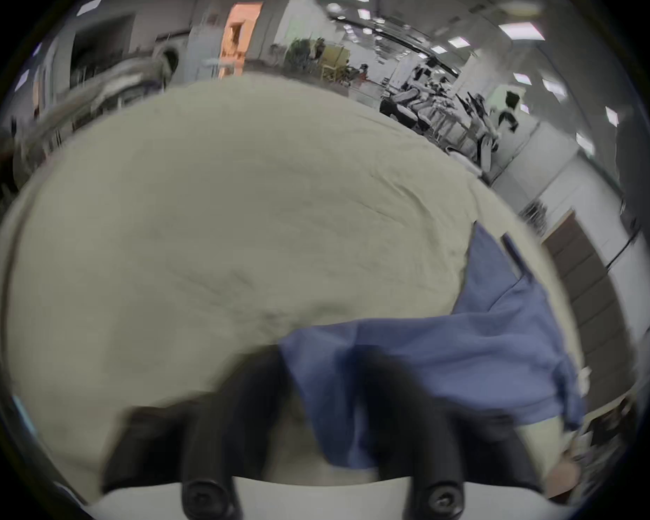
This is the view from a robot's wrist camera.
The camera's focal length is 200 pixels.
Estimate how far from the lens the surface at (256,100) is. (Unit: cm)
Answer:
33 cm
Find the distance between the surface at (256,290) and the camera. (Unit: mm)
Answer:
115 mm
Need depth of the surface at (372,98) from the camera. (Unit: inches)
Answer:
182 in
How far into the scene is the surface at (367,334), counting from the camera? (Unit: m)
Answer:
0.10 m
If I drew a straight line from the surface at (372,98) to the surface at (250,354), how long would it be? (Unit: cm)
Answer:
686 cm
